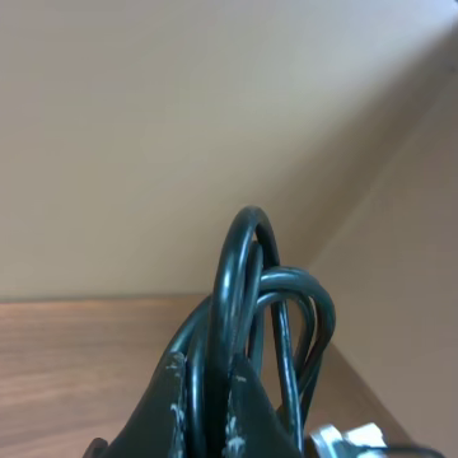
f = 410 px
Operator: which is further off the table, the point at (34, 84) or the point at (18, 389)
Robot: the point at (34, 84)
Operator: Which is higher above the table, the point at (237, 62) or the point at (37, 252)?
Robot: the point at (237, 62)
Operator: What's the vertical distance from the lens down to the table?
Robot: 0.525 meters
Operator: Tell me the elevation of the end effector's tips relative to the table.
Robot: 0.456 meters
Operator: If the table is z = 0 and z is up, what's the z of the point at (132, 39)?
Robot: 0.443 meters
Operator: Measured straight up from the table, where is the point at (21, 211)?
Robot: 0.176 meters
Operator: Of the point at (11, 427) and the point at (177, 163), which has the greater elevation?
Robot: the point at (177, 163)
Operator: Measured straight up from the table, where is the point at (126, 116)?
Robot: 0.349 meters
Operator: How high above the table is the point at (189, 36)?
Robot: 0.473 meters
